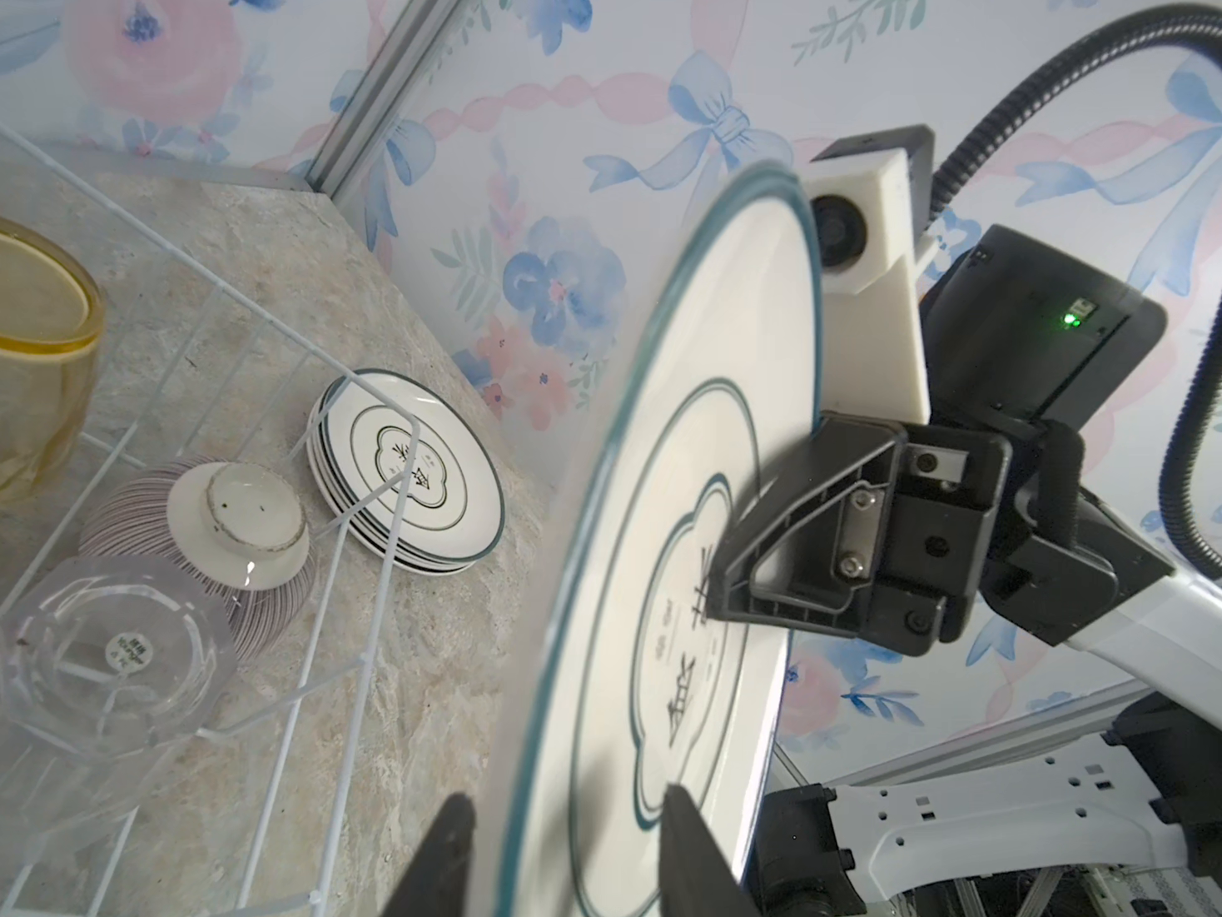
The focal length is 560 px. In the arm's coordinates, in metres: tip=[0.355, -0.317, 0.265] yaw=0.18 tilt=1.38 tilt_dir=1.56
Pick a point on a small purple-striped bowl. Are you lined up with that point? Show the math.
Small purple-striped bowl: pixel (237, 524)
Going straight down, the gripper lands at: (551, 826)
Offset right in the image ≈ -0.046 m
Offset up in the image ≈ 0.162 m
Image right, in the arm's axes = (cos(yaw), sin(yaw)) = (cos(0.18), sin(0.18)) = (0.984, 0.179)
Image up, in the arm's axes = (-sin(yaw), cos(yaw)) = (-0.179, 0.984)
Move = offset right * image right + offset up * image up = -0.046 * (0.984, 0.179) + 0.162 * (-0.179, 0.984) = (-0.074, 0.151) m
Goal = tip + move = (0.355, -0.317) + (-0.074, 0.151) = (0.281, -0.166) m
Length of the move = sqrt((-0.074)^2 + 0.151^2) = 0.168 m
Lined up (within 0.02 m)? 0.168 >= 0.02, so no
